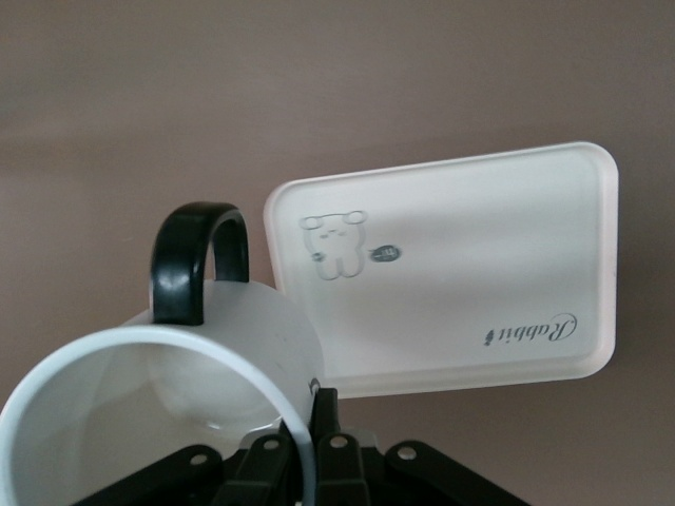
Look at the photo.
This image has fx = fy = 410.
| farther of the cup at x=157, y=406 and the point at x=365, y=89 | the point at x=365, y=89 |
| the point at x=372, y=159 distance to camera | 36.2 centimeters |
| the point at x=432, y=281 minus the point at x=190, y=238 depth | 24.8 centimeters |
